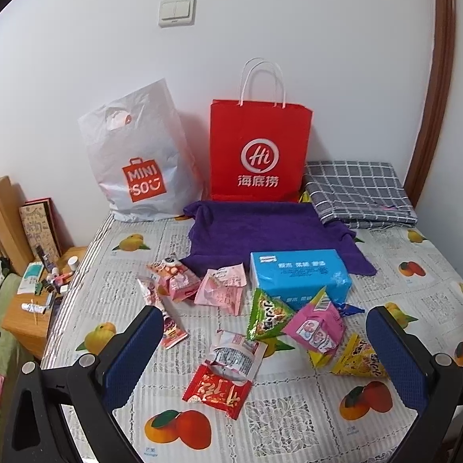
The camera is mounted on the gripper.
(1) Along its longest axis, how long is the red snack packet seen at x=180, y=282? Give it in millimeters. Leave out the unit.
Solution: 73
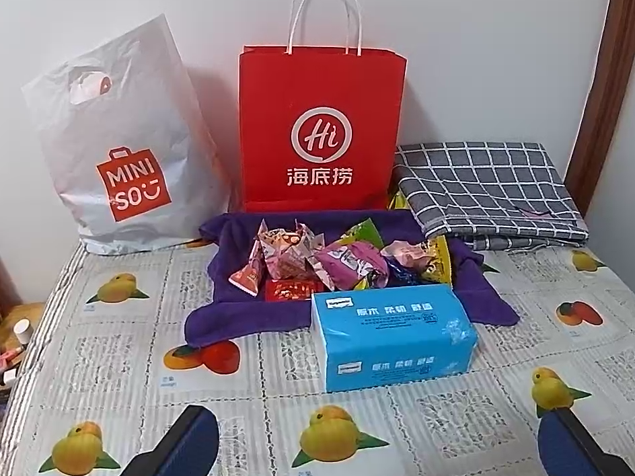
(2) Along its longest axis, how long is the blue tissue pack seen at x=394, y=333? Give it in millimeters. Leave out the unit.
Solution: 156
